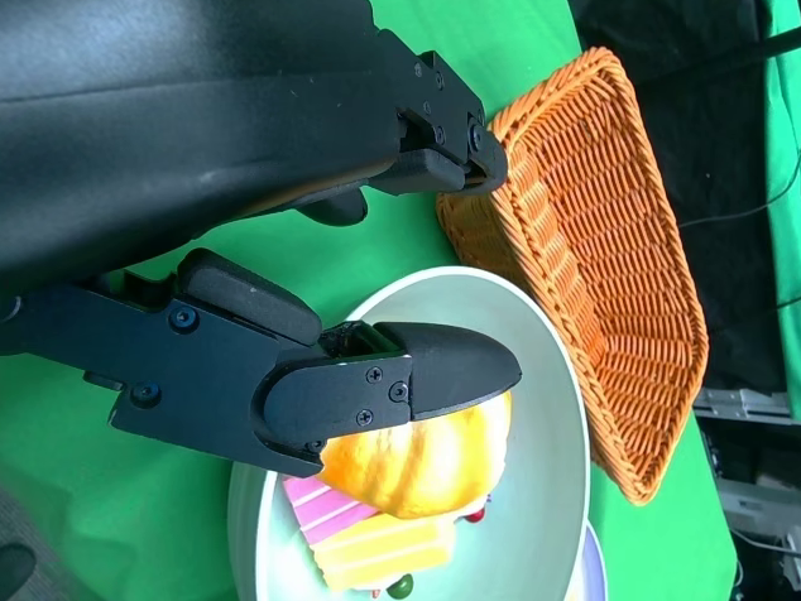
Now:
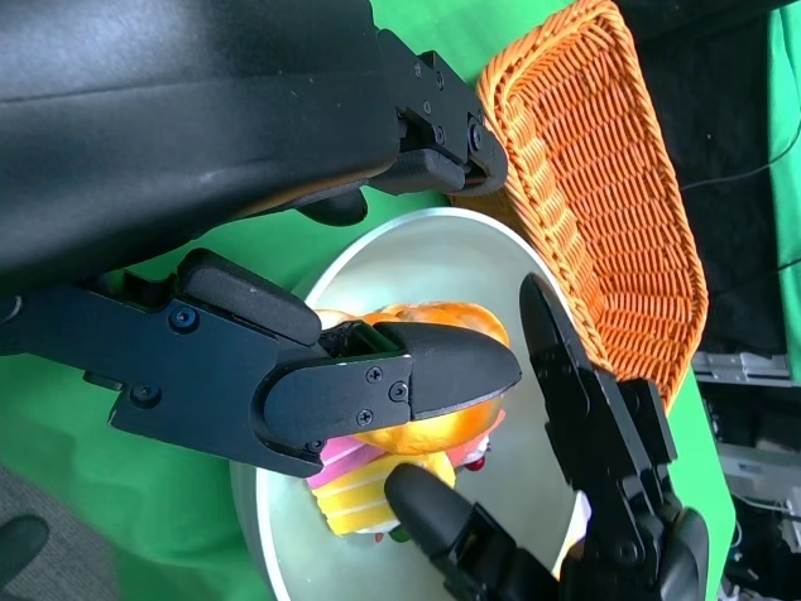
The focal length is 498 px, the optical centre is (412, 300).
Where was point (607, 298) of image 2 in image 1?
[607, 340]
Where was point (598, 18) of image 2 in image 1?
[600, 71]
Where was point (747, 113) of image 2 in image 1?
[745, 154]
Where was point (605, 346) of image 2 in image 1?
[606, 391]
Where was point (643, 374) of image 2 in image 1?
[644, 419]
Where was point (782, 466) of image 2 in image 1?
[783, 504]
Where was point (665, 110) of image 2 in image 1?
[665, 149]
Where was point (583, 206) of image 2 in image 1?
[584, 249]
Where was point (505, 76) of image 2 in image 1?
[511, 131]
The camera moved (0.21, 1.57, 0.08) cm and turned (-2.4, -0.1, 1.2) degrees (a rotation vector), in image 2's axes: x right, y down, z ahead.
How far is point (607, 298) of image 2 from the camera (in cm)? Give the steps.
Match in image 1: (607, 340)
Lens distortion: small
Without the rotation = (607, 340) rotated by (2.4, 0.1, -1.2) degrees = (608, 315)
Parallax in y = 315 - 298 = 17 px
Pixels from centre = 315 - 300 = 15 px
Depth = (focal length × move down - pixels from centre × move ahead) / parallax = (498 × 1.57 - 15 × 0.08) / 17 = (781.86 - 1.2) / 17 = 780.66 / 17 = 45.9 cm
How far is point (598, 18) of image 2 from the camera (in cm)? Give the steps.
Match in image 1: (600, 71)
Lens distortion: small
Without the rotation = (600, 71) rotated by (2.4, 0.1, -1.2) degrees = (600, 41)
Parallax in y = 41 - 18 = 23 px
Pixels from centre = 41 - 300 = -259 px
Depth = (focal length × move down - pixels from centre × move ahead) / parallax = (498 × 1.57 - (-259) × 0.08) / 23 = (781.86 - (-20.72)) / 23 = 802.58 / 23 = 34.9 cm
